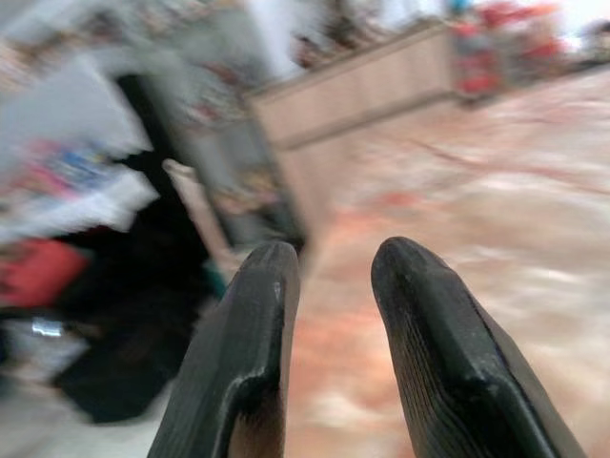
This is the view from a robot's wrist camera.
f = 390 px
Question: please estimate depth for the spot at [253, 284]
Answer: 7.3 cm

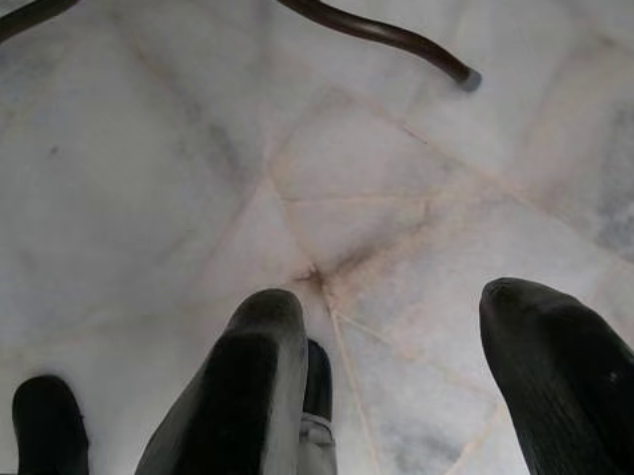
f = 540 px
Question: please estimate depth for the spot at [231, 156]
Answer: 68.0 cm

